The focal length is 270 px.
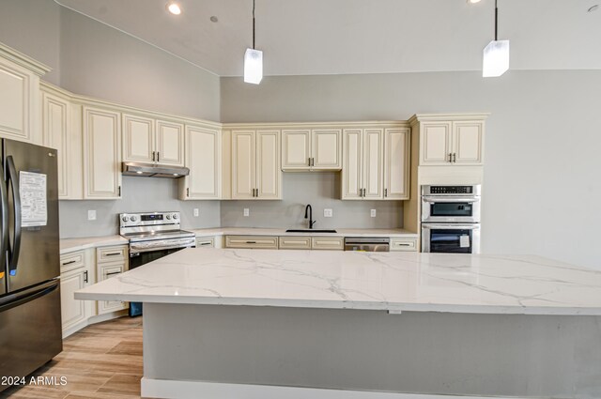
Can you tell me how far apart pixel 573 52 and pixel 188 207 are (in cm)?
543

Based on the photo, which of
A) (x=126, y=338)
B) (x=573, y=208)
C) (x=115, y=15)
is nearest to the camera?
(x=126, y=338)

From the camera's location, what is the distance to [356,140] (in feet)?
12.1

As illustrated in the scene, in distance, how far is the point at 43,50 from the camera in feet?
8.87

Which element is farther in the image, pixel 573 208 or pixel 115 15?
pixel 573 208

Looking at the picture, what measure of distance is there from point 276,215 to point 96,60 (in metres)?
2.88

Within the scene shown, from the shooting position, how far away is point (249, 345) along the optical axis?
1.66m

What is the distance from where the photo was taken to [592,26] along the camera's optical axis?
307 cm

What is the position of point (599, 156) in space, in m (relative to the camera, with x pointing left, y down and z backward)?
(-4.08, -0.59, -3.68)

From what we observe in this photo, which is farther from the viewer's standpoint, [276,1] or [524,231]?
[524,231]

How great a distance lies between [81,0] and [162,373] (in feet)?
12.0

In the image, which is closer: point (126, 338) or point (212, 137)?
point (126, 338)

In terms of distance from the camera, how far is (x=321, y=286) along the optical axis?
134 cm

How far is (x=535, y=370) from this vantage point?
1531 mm

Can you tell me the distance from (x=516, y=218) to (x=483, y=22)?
2.57 metres

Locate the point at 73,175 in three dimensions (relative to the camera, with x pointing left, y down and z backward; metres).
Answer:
(2.33, -0.25, -2.77)

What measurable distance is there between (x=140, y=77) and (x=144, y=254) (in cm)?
222

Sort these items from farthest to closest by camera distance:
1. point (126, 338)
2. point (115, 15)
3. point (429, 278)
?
point (115, 15), point (126, 338), point (429, 278)

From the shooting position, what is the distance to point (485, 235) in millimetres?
3809

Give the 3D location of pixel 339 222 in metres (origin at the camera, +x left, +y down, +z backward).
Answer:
(-0.58, 0.34, -4.04)

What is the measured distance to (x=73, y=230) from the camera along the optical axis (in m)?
2.95

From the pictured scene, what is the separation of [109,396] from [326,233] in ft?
8.20

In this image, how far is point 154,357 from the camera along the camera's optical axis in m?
1.70
